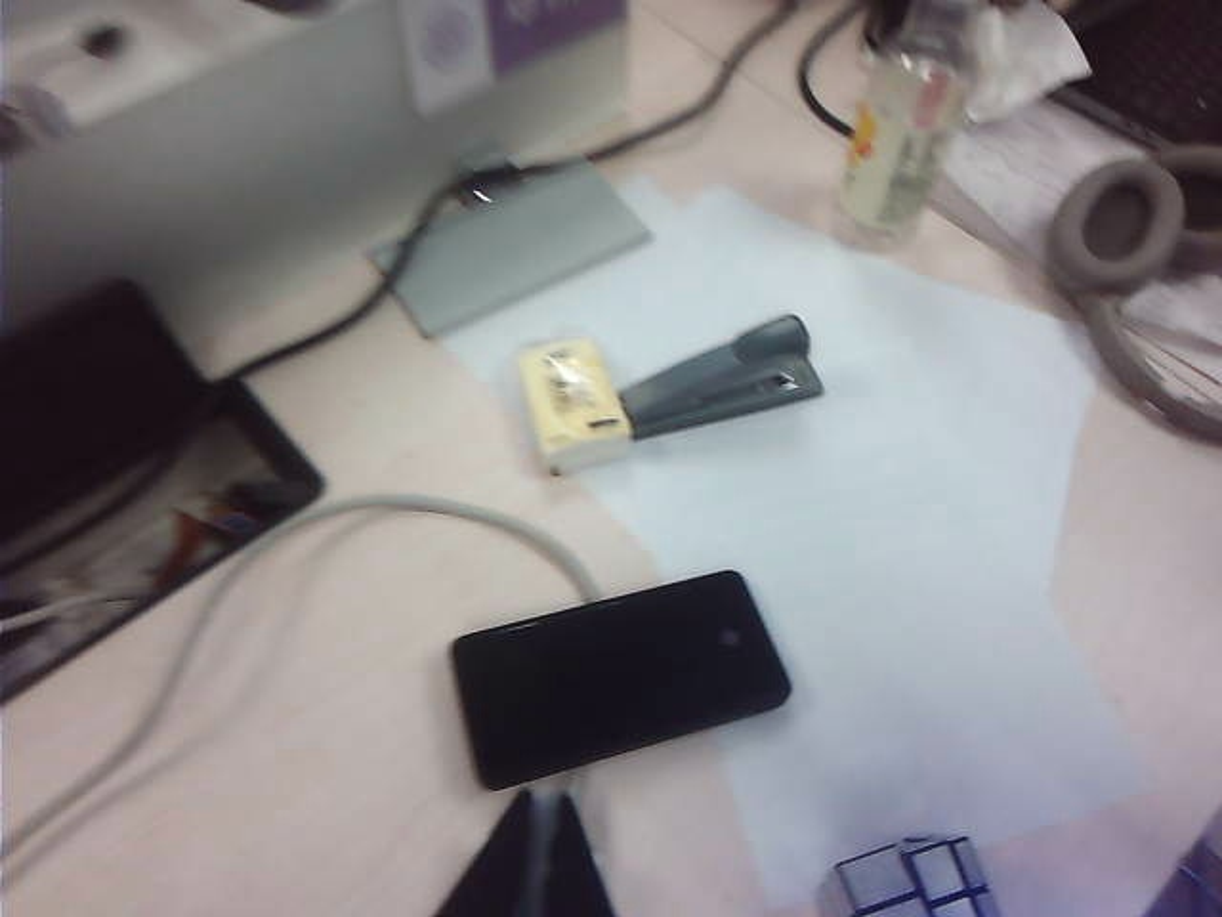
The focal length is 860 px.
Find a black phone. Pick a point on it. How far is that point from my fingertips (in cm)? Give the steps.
Where the fingertips would meet: pixel (542, 808), depth ≈ 9.5 cm
Black phone: pixel (600, 679), depth ≈ 45.1 cm
Forward = object depth − fingertip depth = 45.1 − 9.5 = 35.6 cm
Right of the fingertips ≈ -0.5 cm
Down from the fingertips ≈ 7.6 cm
Total distance = √(forward² + right² + down²) = √(35.6² + (-0.5)² + 7.6²) = 36.4 cm
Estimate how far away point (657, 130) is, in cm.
68.8
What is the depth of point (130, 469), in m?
0.524
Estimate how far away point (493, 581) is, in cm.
49.7
